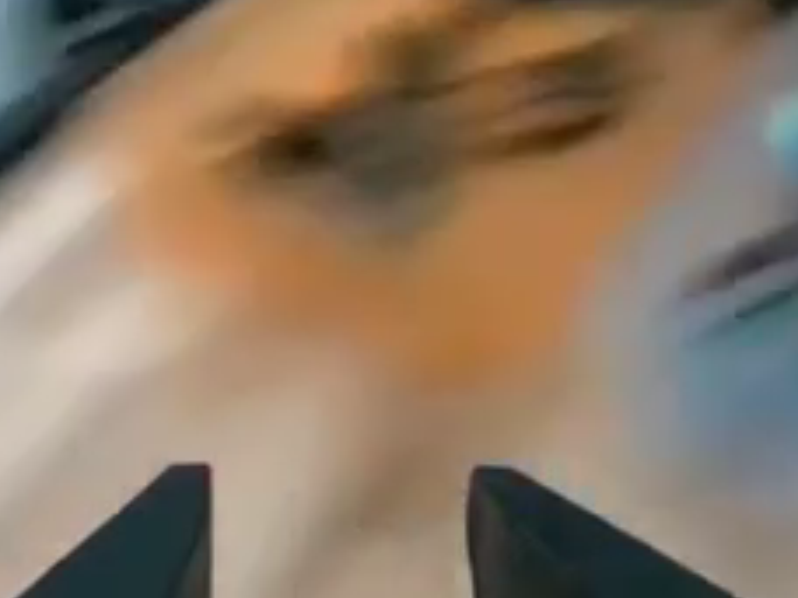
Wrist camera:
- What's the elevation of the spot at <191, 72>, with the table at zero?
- 4.1 cm
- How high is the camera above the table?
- 31.0 cm
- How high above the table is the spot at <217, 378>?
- 0.0 cm
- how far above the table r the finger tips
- 21.9 cm
